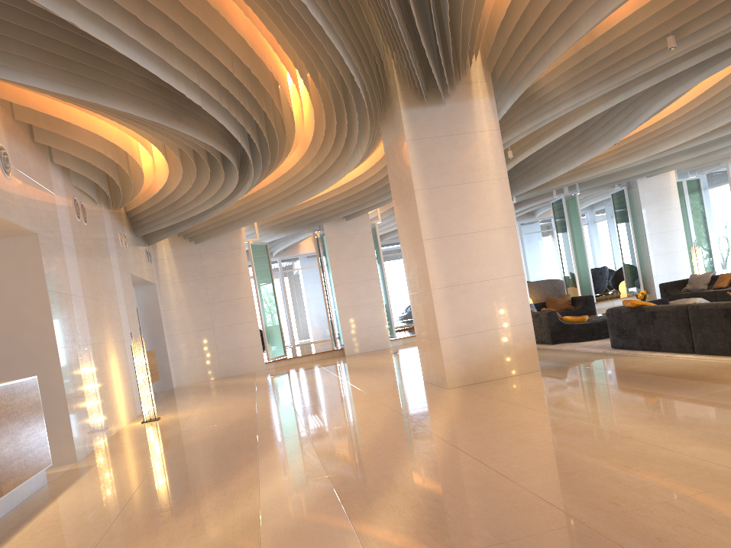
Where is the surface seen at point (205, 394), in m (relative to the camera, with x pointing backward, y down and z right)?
(-13.51, 2.40, -3.18)

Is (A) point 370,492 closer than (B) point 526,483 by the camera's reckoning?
No

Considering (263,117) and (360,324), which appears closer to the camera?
(263,117)

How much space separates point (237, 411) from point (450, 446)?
206 inches

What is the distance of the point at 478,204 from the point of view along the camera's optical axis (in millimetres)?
8565

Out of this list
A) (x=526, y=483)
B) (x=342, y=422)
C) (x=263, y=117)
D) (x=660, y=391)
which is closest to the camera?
(x=526, y=483)

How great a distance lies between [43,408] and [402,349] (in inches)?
390

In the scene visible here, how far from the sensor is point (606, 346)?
973cm

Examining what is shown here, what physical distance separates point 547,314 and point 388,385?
3.26m

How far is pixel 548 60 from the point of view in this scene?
7.66 m

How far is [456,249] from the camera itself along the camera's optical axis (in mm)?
8473

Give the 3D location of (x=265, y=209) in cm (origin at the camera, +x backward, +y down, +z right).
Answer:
(-1497, -140, -218)

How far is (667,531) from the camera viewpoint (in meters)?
2.83

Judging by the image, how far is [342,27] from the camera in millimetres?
6396

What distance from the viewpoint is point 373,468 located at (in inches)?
193

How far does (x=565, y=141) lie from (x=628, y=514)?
1202 centimetres

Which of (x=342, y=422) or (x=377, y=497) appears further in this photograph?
(x=342, y=422)

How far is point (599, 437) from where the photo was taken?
15.2 feet

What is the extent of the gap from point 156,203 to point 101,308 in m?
3.59

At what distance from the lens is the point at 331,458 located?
5485 mm

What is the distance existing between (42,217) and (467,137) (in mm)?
5168

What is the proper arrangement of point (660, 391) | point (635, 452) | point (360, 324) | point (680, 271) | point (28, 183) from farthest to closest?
point (680, 271) > point (360, 324) > point (28, 183) > point (660, 391) > point (635, 452)

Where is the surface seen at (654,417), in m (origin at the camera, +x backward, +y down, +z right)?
(-4.92, 1.07, 2.15)
